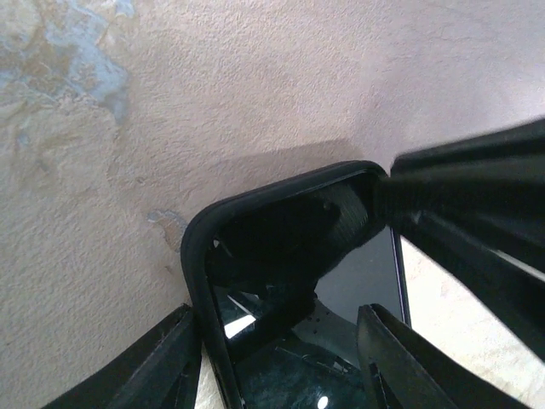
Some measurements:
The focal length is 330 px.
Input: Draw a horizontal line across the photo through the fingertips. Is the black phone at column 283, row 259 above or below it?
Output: above
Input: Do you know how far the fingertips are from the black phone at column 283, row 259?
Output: 1.8 centimeters
